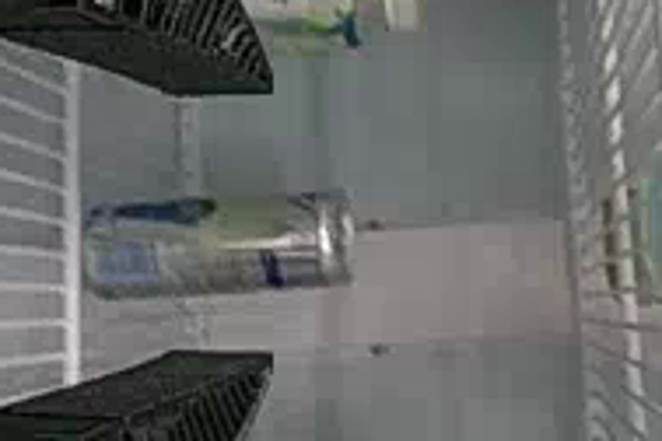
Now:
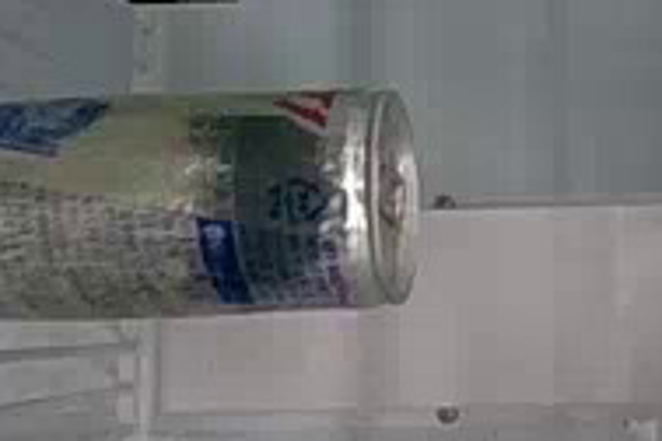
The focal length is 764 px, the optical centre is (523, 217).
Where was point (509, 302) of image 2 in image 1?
[412, 282]
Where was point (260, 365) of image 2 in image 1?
[269, 324]
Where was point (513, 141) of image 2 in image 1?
[413, 188]
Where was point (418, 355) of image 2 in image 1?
[361, 314]
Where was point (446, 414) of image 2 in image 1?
[376, 349]
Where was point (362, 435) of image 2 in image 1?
[330, 362]
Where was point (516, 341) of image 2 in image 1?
[417, 304]
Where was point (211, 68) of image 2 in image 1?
[230, 149]
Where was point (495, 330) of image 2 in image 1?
[405, 298]
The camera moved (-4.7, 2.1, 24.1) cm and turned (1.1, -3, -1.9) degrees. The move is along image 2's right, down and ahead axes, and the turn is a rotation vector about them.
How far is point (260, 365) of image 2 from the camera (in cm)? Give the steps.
In image 1: (269, 324)
Lens distortion: small
Corrected for the turn = (269, 324) rotated by (-1.1, 3, 1.9) degrees = (308, 329)
Parallax in x = 308 - 260 = 48 px
Pixels from centre = 308 - 523 = -215 px
Depth = (focal length * move right - pixels from centre * move ahead) / parallax = (764 * (-4.7) - (-215) * 24.1) / 48 = (-3590.8 - (-5181.5)) / 48 = 1590.7 / 48 = 33.1 cm
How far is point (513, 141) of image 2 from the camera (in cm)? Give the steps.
In image 1: (413, 188)
Lens distortion: small
Corrected for the turn = (413, 188) rotated by (-1.1, 3, 1.9) degrees = (454, 200)
Parallax in x = 454 - 513 = -59 px
Pixels from centre = 454 - 523 = -69 px
Depth = (focal length * move right - pixels from centre * move ahead) / parallax = (764 * (-4.7) - (-69) * 24.1) / (-59) = (-3590.8 - (-1662.9)) / (-59) = -1927.9 / (-59) = 32.7 cm
